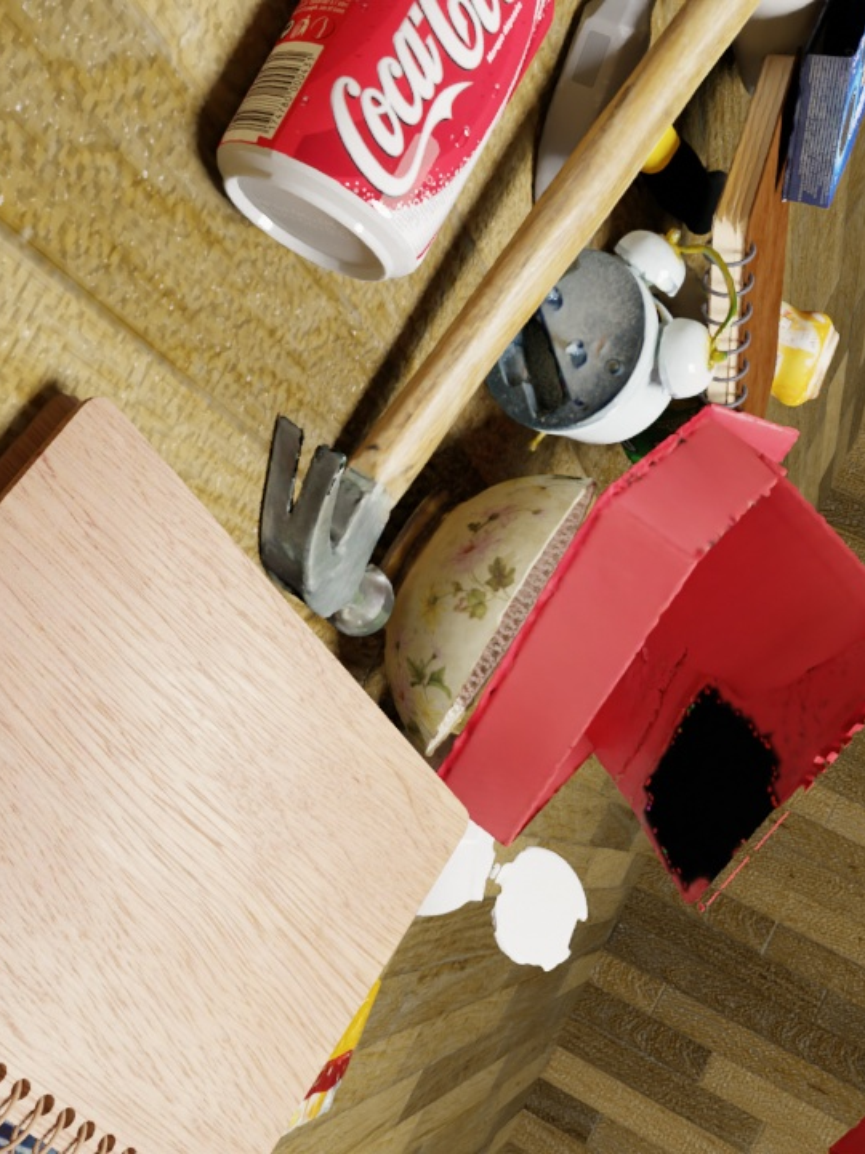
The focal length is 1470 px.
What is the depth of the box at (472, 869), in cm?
82.8
